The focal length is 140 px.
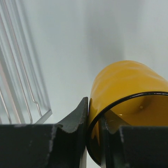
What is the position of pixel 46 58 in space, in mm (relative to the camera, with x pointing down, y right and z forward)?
(-51, -75, 282)

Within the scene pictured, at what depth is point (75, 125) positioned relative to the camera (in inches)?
3.02

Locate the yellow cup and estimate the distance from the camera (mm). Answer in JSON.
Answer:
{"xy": [138, 91], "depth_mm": 86}

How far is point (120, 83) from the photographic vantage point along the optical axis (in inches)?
4.07

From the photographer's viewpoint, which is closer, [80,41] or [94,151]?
[94,151]

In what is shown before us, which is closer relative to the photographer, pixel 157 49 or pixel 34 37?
pixel 157 49

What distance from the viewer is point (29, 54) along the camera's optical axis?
0.287 metres

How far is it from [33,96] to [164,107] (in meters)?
0.259

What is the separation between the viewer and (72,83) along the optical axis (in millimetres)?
283

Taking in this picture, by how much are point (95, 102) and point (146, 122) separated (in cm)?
8.3

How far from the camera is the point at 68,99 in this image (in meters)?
0.294

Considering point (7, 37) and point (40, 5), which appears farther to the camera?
point (7, 37)

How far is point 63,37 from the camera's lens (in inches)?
10.42

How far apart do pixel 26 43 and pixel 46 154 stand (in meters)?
0.288

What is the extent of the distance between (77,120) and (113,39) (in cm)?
20.1

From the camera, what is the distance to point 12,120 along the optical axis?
13.20 inches

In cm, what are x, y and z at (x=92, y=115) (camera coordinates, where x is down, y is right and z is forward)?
(2.2, 0.6, 9.6)

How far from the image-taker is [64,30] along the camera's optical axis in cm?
26.1
